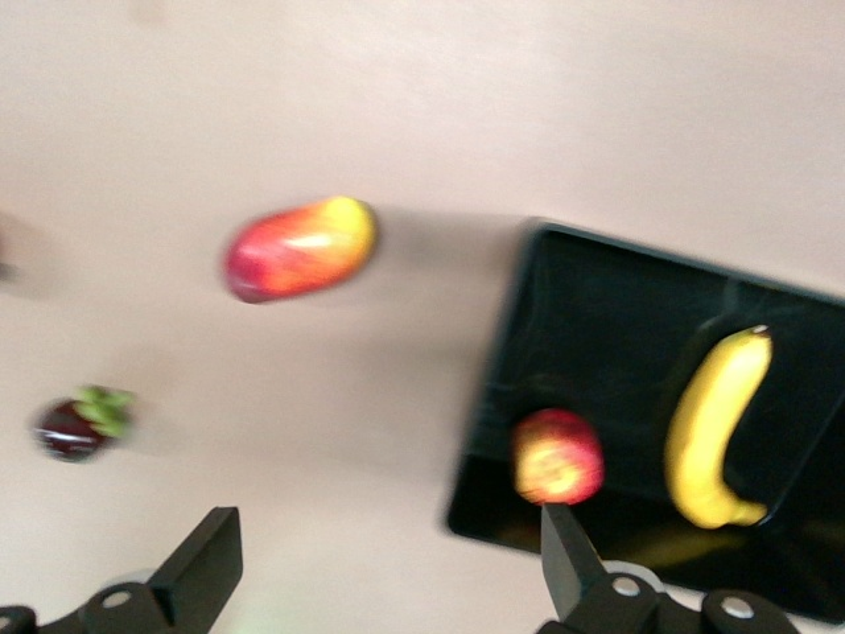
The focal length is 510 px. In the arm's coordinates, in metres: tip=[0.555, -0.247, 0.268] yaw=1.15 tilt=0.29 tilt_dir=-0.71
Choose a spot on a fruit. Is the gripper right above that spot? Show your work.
Fruit: pixel (304, 250)
Going straight down, the gripper lands at: (441, 278)
Offset right in the picture ≈ -0.094 m
Offset up in the picture ≈ 0.037 m
Picture right, in the arm's axes = (cos(yaw), sin(yaw)) = (cos(1.15), sin(1.15)) = (0.408, 0.913)
Picture up, in the arm's axes = (-sin(yaw), cos(yaw)) = (-0.913, 0.408)
Move = offset right * picture right + offset up * picture up = -0.094 * (0.408, 0.913) + 0.037 * (-0.913, 0.408) = (-0.072, -0.071) m
New position = tip + move = (0.555, -0.247) + (-0.072, -0.071) = (0.483, -0.318) m
Length of the move = sqrt((-0.072)^2 + (-0.071)^2) = 0.101 m
Lined up (within 0.02 m)? 0.101 >= 0.02, so no
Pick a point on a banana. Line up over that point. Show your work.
Banana: pixel (722, 386)
Going straight down, the gripper lands at: (441, 278)
Offset right in the picture ≈ 0.227 m
Offset up in the picture ≈ -0.083 m
Picture right, in the arm's axes = (cos(yaw), sin(yaw)) = (cos(1.15), sin(1.15)) = (0.408, 0.913)
Picture up, in the arm's axes = (-sin(yaw), cos(yaw)) = (-0.913, 0.408)
Move = offset right * picture right + offset up * picture up = 0.227 * (0.408, 0.913) + (-0.083) * (-0.913, 0.408) = (0.168, 0.173) m
New position = tip + move = (0.555, -0.247) + (0.168, 0.173) = (0.723, -0.074) m
Length of the move = sqrt(0.168^2 + 0.173^2) = 0.241 m
Already lined up (within 0.02 m)? 0.241 >= 0.02, so no
